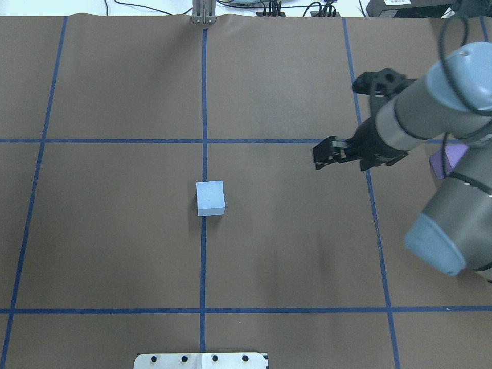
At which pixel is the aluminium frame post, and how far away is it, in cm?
(203, 11), 99.1 cm
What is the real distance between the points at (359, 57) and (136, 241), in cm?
77.3
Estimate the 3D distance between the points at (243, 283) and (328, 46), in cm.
69.8
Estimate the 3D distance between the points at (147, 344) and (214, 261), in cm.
21.7
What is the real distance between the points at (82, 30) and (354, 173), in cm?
83.5
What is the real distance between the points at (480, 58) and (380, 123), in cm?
14.2
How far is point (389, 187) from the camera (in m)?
0.860
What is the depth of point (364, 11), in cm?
118.8
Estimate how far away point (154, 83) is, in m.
0.962
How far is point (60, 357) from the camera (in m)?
0.720
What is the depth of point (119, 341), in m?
0.735
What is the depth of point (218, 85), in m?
0.959
